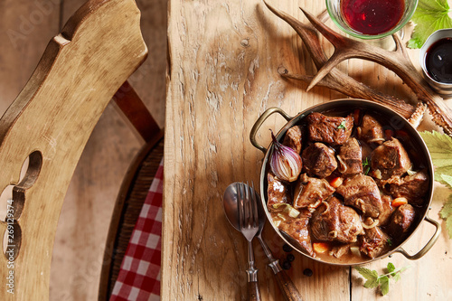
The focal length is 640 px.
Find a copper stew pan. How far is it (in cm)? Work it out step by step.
Location: (351, 108)
Edges: (264, 113), (439, 225)
Size in the image = √((439 − 264)² + (225 − 113)²) = 208 px
Actual size ≈ 24.7 cm
Depth = focal length × actual size ÷ size in the image = 640 × 24.7 ÷ 208 = 76.0 cm
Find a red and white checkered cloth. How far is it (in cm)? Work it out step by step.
Location: (143, 251)
Edges: (134, 300), (161, 163)
Size in the image = √((161 − 134)² + (300 − 163)²) = 140 px
Actual size ≈ 19.9 cm
Depth = focal length × actual size ÷ size in the image = 640 × 19.9 ÷ 140 = 91.0 cm
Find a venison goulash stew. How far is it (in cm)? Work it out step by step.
Location: (348, 186)
Edges: (283, 231), (411, 143)
Size in the image = √((411 − 283)² + (231 − 143)²) = 155 px
Actual size ≈ 18.5 cm
Depth = focal length × actual size ÷ size in the image = 640 × 18.5 ÷ 155 = 76.4 cm
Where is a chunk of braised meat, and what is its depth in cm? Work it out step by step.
Location: (335, 222)
Edges: (313, 216), (362, 230)
Size in the image = √((362 − 313)² + (230 − 216)²) = 51 px
Actual size ≈ 6.0 cm
Depth = focal length × actual size ÷ size in the image = 640 × 6.0 ÷ 51 = 75.3 cm
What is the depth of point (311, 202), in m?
0.761
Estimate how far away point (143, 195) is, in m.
0.952
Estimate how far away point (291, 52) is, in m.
0.842
